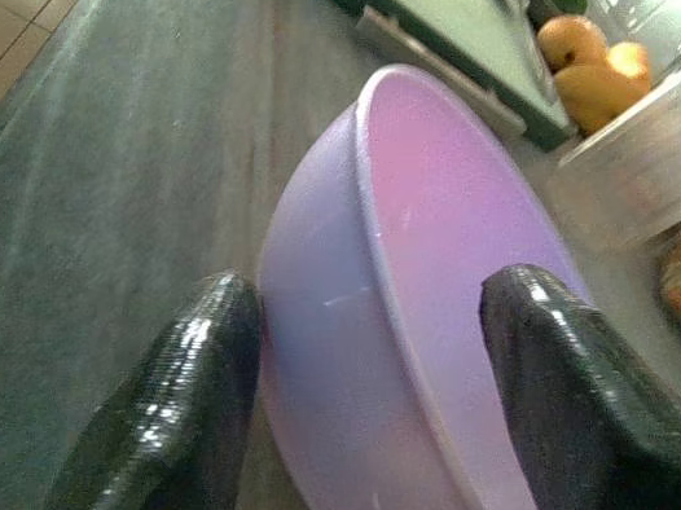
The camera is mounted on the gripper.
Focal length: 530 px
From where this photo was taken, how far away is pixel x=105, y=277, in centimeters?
Approximately 12.1 cm.
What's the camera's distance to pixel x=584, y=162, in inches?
14.1 in, roughly.
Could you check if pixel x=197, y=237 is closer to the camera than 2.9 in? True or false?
false
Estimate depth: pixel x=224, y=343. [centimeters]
It's roughly 7.7 cm from the lens.
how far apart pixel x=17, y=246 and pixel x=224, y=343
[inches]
Estimated: 2.6 in.
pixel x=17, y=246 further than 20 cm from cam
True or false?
false
